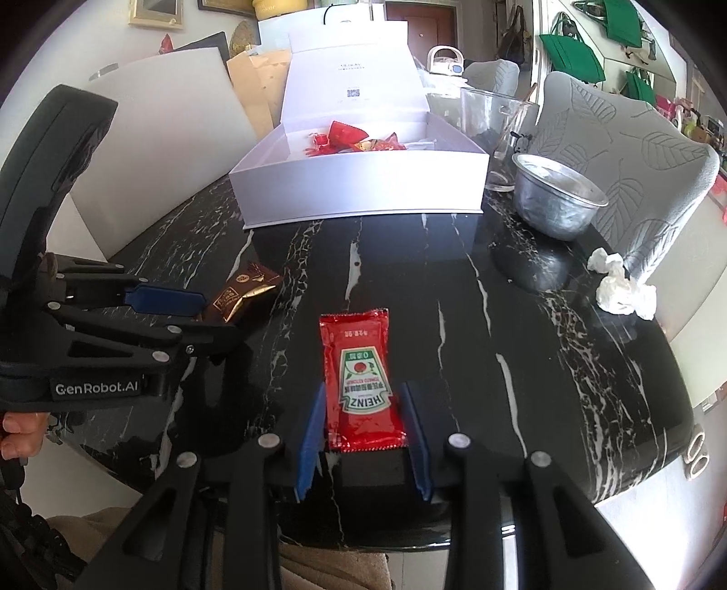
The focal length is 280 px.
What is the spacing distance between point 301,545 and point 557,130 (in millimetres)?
695

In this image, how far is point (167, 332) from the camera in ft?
0.325

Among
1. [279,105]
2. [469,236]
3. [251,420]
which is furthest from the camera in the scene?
[279,105]

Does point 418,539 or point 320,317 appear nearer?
point 418,539

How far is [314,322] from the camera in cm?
16.4

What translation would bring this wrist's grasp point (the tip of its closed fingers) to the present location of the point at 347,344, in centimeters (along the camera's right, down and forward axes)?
(-0.8, -2.1, 1.0)

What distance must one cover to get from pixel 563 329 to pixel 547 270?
58mm

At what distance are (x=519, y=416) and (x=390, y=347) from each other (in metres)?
0.078

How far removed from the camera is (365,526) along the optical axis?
0.093 metres

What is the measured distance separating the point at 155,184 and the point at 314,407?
1.247ft

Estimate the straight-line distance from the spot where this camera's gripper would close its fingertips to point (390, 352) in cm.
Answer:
2.8

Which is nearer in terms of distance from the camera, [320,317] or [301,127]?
[320,317]

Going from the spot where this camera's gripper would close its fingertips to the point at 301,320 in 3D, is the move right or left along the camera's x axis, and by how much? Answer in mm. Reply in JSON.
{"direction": "left", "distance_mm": 38}

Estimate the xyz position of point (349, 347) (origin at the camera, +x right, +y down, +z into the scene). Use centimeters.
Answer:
(-0.6, 1.7, 13.8)

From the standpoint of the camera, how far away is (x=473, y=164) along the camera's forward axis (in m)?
0.195

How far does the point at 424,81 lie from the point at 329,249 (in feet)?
1.253

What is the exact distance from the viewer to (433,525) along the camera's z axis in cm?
9.1

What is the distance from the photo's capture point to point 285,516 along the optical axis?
0.315 ft

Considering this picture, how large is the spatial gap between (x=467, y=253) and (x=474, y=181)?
2.86 inches

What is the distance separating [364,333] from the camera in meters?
0.144

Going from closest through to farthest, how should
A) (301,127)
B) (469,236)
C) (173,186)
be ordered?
(469,236) → (173,186) → (301,127)

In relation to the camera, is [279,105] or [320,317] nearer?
[320,317]

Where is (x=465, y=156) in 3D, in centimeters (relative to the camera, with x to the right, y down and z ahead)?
(8.5, -12.8, 19.0)

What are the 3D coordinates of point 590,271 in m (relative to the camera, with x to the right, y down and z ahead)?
(0.194, -0.037, 0.177)

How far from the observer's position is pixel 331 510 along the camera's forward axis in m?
0.098

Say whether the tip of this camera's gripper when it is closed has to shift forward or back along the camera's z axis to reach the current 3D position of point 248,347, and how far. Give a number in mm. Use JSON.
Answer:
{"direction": "forward", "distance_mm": 26}

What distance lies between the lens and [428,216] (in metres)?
0.229
